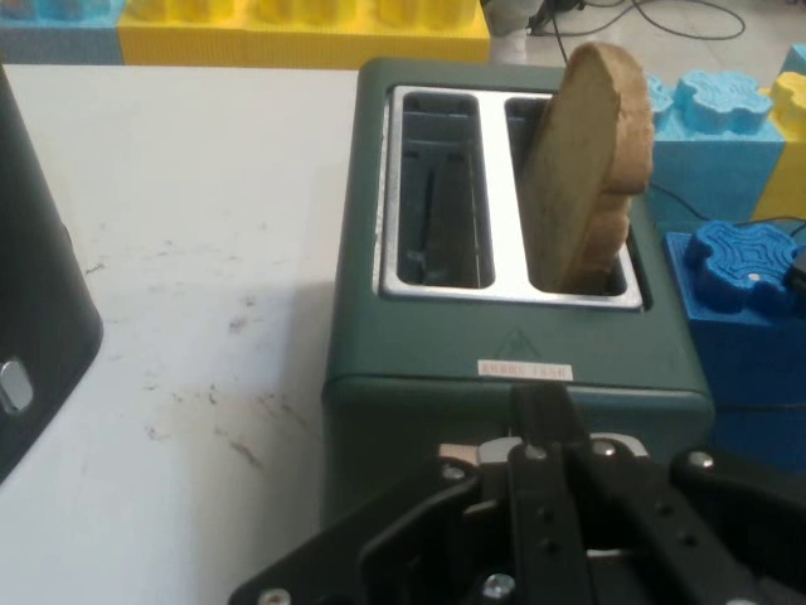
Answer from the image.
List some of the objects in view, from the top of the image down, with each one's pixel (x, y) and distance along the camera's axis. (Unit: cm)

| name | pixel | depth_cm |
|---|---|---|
| blue toy block | [47, 32] | 93.9 |
| yellow toy block | [331, 34] | 96.2 |
| blue toy block | [717, 146] | 114.7 |
| bread slice | [590, 151] | 29.5 |
| green toaster | [438, 311] | 26.4 |
| blue toy block | [748, 332] | 87.6 |

